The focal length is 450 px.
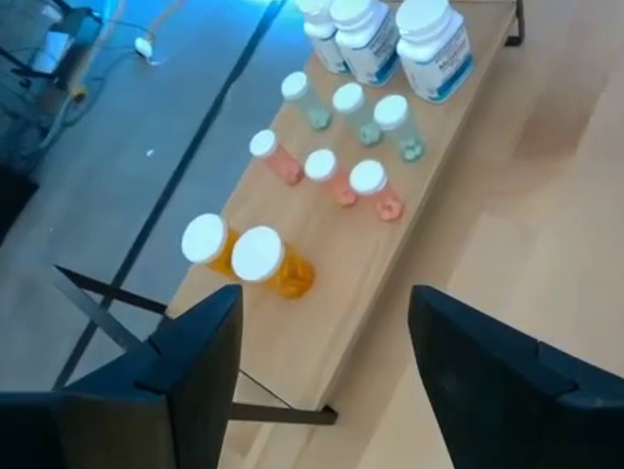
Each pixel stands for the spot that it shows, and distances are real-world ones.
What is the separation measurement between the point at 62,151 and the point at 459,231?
266.9 centimetres

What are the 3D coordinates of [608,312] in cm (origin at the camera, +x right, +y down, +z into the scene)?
(20.9, 5.5, 32.7)

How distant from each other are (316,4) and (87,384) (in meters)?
0.41

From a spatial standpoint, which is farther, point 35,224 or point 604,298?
point 35,224

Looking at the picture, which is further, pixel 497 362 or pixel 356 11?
pixel 356 11

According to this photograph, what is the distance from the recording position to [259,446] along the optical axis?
40.1 centimetres

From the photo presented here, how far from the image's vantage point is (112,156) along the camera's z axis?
225.0 centimetres

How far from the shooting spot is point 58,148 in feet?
8.32

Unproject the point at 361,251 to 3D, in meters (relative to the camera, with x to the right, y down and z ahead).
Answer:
(0.041, 0.015, 0.382)

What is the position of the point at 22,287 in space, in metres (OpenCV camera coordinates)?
(-1.454, 0.267, 2.139)

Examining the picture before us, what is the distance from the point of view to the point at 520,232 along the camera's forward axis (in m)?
0.37

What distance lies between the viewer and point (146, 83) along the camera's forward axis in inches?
93.44

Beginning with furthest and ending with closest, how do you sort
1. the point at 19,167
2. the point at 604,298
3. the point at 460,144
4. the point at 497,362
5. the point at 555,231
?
the point at 19,167 > the point at 460,144 > the point at 555,231 > the point at 604,298 > the point at 497,362

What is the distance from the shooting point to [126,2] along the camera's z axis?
289.8 cm

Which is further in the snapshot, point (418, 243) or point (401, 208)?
point (418, 243)

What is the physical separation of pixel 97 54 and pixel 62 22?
0.42m

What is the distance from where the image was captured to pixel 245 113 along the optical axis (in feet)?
6.33

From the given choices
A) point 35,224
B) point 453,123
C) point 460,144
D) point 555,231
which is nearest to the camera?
point 555,231

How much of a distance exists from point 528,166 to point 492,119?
0.198 feet

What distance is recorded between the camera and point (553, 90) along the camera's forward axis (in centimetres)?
41.0

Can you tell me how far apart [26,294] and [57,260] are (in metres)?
0.23

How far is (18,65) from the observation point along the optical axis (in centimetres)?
276.5

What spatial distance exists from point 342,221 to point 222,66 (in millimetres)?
1975
